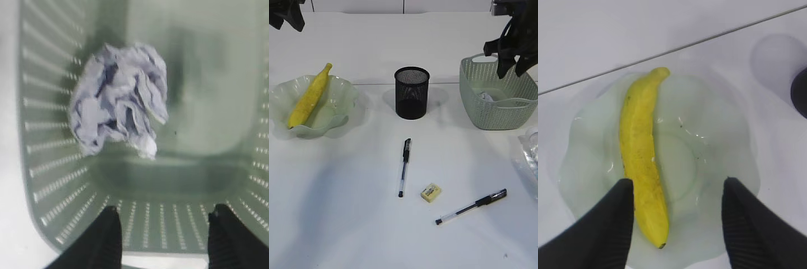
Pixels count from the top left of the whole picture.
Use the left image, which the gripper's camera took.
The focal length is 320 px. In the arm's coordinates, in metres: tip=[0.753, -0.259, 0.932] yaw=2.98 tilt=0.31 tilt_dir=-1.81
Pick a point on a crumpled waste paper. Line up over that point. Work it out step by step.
Crumpled waste paper: pixel (120, 99)
Where the gripper would land: (157, 160)
Offset right in the picture ≈ -0.025 m
Offset up in the picture ≈ 0.046 m
Picture right, in the arm's axes = (cos(yaw), sin(yaw)) = (cos(2.98), sin(2.98)) = (-0.987, 0.161)
Picture up, in the arm's axes = (-sin(yaw), cos(yaw)) = (-0.161, -0.987)
Move = offset right × picture right + offset up × picture up = -0.025 × (-0.987, 0.161) + 0.046 × (-0.161, -0.987) = (0.017, -0.049) m
New position = tip + move = (0.753, -0.259) + (0.017, -0.049) = (0.770, -0.308) m
Length of the move = √(0.017² + (-0.049)²) = 0.052 m
Lined up already (within 0.02 m)? 0.052 ≥ 0.02, so no
